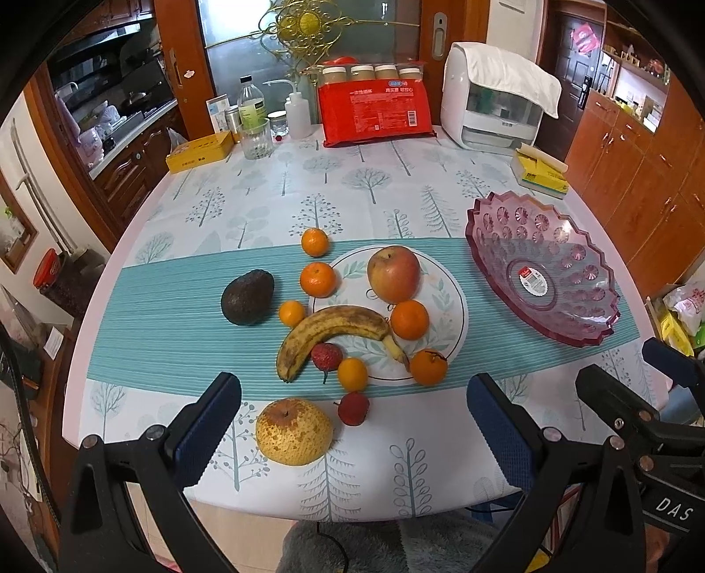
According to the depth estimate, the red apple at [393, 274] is 31.0 centimeters from the camera.
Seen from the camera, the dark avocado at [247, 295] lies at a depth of 29.7 centimeters.
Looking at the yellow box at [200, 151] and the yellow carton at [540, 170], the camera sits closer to the yellow carton.
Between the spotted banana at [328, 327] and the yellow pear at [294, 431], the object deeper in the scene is the spotted banana.
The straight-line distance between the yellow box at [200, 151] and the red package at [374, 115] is 45.5 centimeters.
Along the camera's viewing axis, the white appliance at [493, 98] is 44.9 centimeters out.
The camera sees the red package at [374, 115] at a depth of 52.9 centimeters.
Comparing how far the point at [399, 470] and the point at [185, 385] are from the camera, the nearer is the point at [399, 470].
